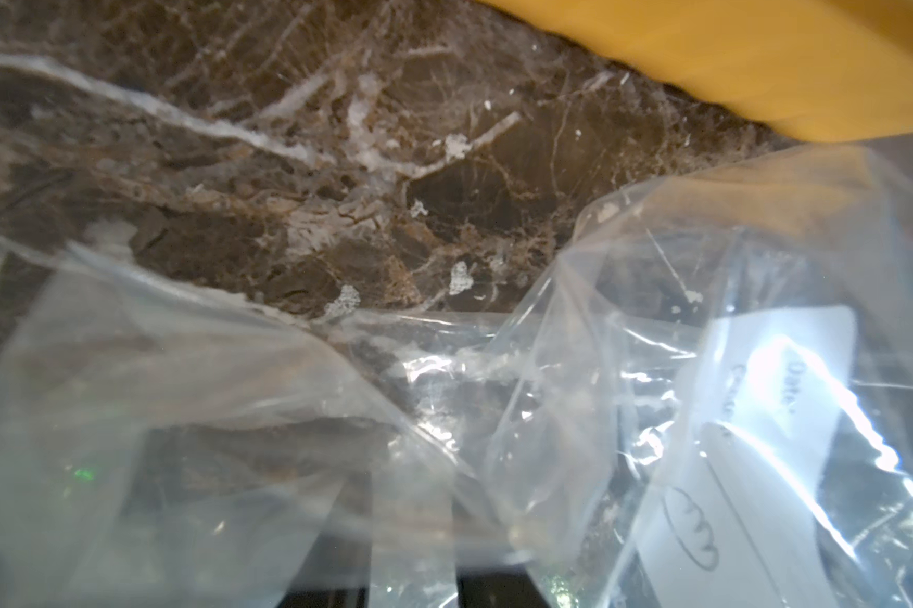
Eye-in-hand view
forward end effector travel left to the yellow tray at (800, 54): 37 mm
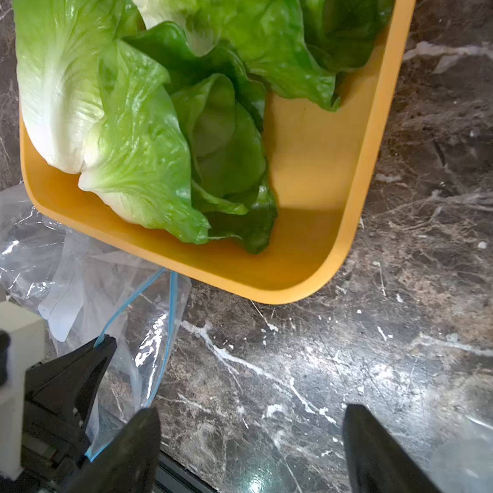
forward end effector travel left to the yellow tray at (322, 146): 165 mm
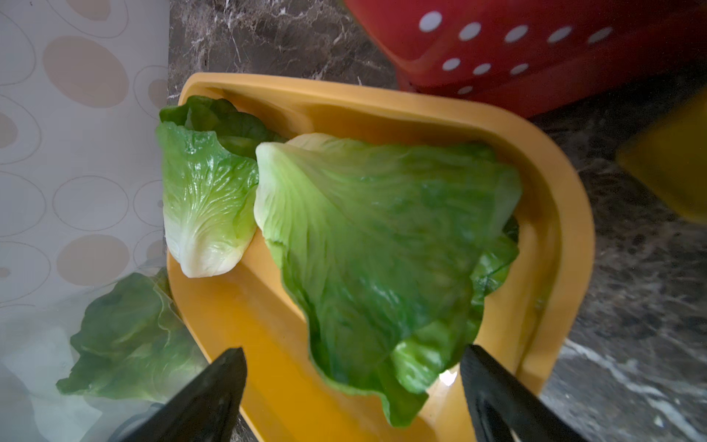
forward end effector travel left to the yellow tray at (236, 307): 165 mm
